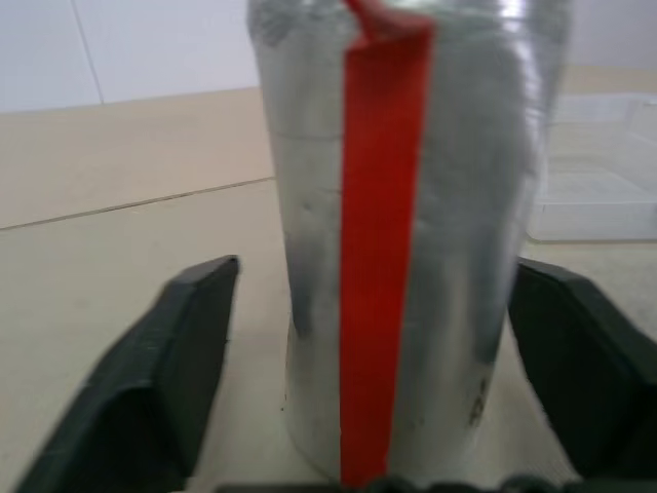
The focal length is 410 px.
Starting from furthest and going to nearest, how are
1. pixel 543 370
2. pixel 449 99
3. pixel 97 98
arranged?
pixel 97 98, pixel 543 370, pixel 449 99

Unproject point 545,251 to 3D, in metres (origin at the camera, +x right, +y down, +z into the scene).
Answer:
(0.101, 0.003, 0.190)

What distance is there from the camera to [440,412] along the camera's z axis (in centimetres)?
7.3

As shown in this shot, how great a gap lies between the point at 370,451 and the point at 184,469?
0.03 metres

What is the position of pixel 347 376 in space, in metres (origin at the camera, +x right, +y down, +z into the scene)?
(0.003, 0.022, 0.067)

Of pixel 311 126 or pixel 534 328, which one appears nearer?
pixel 311 126

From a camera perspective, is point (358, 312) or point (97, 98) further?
point (97, 98)

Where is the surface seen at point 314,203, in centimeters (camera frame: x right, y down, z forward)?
(-0.3, -0.6, 6.1)

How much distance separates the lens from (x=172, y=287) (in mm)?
75

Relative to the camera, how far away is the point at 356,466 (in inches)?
2.97

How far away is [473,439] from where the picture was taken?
87 millimetres

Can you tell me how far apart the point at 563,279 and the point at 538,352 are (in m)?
0.02

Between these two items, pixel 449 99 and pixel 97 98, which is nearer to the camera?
pixel 449 99

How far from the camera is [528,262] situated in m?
0.09

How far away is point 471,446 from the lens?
0.286ft

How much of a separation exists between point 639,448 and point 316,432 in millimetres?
56

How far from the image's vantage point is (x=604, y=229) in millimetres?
190

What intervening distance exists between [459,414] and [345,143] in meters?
0.06

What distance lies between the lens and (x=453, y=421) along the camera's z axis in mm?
76

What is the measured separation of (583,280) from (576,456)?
1.23 inches

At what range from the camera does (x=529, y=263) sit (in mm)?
87

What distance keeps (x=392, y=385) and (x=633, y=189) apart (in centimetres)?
26.2

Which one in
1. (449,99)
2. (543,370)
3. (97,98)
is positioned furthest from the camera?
(97,98)
